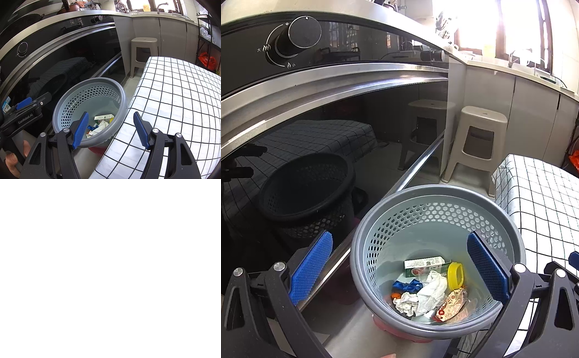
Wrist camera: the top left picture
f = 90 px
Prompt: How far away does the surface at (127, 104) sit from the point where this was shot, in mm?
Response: 220 mm or so.

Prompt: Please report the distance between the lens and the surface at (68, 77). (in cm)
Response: It's 37.4 cm away.

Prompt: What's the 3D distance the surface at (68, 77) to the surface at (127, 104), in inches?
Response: That's roughly 12.4 in.

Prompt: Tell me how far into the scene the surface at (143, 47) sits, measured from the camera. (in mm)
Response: Approximately 712 mm.

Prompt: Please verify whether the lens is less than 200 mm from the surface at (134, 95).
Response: No

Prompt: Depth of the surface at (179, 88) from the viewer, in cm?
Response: It's about 22.3 cm away.

